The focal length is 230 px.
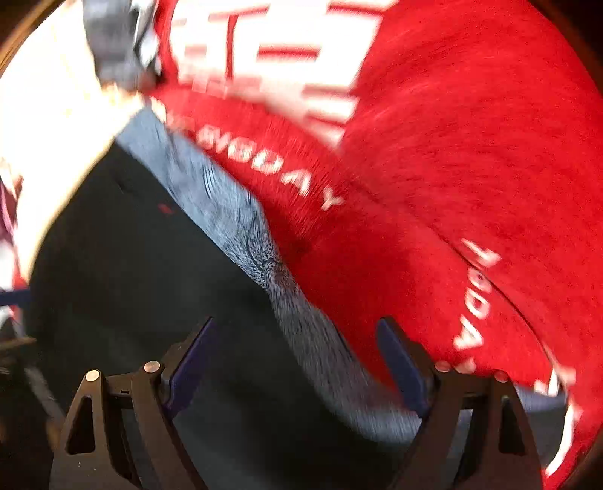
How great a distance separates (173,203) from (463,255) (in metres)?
0.307

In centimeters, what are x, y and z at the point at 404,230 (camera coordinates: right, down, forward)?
(10.8, -2.7, 21.5)

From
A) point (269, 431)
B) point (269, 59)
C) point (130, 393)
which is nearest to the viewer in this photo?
point (130, 393)

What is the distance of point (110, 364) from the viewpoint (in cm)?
13.6

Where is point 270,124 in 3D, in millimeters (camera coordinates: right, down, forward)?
(-30, -157, 245)

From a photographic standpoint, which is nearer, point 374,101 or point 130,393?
point 130,393

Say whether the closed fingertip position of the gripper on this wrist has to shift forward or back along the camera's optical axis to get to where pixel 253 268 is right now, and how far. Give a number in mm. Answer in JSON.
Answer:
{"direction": "forward", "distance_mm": 60}

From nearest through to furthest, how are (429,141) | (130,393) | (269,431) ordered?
(130,393)
(269,431)
(429,141)

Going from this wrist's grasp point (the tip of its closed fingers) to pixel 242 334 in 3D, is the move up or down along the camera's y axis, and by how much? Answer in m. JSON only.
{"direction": "down", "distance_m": 0.024}

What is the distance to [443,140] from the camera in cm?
16.7

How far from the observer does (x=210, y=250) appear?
0.196 m

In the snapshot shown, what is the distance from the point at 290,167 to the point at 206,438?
0.259m

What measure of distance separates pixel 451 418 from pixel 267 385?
13.6cm

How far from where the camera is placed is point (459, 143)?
0.156 meters

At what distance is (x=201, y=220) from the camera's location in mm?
201

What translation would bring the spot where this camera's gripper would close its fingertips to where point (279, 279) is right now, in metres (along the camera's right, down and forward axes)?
(-0.014, -0.019, 0.053)

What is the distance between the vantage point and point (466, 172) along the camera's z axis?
167 mm

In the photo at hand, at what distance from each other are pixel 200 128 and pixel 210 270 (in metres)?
0.185

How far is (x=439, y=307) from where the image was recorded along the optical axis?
17.2 centimetres

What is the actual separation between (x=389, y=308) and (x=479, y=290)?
0.112 m

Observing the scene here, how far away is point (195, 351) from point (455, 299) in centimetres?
21.0

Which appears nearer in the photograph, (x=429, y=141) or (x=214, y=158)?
(x=429, y=141)

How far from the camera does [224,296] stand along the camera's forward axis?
182 mm

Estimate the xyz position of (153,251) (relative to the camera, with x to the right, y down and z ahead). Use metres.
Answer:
(-0.131, -0.005, 0.187)

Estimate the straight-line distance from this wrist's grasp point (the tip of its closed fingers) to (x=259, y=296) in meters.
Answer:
0.065

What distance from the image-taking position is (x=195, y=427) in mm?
131

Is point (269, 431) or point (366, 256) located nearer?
point (269, 431)
